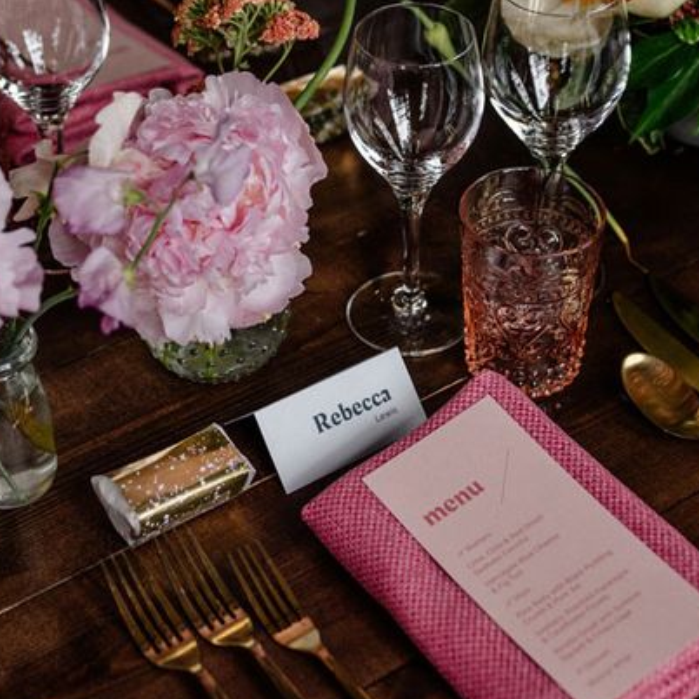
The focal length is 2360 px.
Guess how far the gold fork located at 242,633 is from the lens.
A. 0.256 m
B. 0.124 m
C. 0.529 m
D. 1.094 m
D

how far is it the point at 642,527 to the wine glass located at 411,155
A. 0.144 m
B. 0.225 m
B

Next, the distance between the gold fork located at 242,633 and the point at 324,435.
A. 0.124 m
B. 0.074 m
A

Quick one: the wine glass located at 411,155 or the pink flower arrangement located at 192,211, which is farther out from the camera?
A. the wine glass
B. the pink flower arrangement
A

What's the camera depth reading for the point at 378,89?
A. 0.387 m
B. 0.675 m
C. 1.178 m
C

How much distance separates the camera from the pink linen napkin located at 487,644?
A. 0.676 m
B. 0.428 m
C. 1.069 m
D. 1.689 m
C

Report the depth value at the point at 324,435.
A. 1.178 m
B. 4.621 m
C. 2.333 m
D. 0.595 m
A

